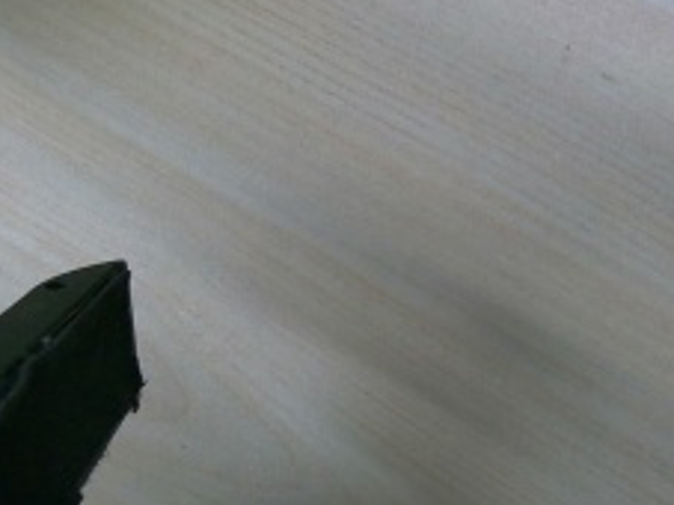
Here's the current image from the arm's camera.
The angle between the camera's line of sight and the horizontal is 82 deg.
